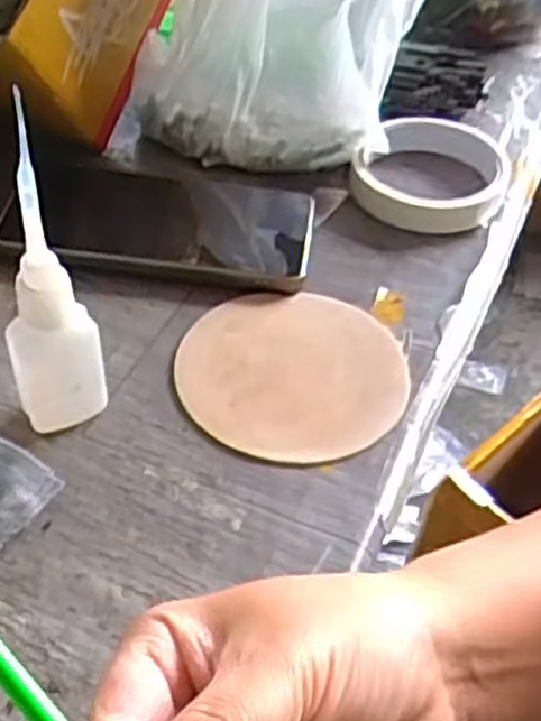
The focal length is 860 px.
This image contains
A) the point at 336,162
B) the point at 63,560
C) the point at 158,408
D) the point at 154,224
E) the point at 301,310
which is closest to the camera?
the point at 63,560

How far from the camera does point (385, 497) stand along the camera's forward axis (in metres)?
0.361

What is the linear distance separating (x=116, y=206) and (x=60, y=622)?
349mm

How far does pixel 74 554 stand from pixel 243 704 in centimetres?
16.3

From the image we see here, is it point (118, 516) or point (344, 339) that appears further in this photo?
point (344, 339)

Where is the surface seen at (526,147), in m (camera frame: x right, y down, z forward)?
(0.151, -0.124, 0.536)

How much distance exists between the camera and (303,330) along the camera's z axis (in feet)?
1.393

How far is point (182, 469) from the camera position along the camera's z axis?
0.362 metres

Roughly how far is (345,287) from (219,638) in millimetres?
263

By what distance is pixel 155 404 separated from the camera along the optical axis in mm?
387

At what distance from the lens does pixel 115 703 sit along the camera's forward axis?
194mm

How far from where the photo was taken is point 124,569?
0.327 m

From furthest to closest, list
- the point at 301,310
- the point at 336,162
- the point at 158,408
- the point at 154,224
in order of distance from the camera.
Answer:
1. the point at 154,224
2. the point at 336,162
3. the point at 301,310
4. the point at 158,408

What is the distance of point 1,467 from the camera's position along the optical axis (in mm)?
341

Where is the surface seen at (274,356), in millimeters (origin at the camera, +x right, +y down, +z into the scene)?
(1, -1, 410)

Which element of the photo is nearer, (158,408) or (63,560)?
(63,560)

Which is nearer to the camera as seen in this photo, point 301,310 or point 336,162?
point 301,310

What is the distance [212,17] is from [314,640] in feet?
1.289

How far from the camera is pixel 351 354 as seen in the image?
0.415 meters

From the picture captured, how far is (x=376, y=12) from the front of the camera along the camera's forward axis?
1.680 feet

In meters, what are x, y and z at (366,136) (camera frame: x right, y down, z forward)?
(0.052, -0.121, 0.495)

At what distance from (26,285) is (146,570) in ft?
0.387

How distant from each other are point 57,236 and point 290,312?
24.3 centimetres
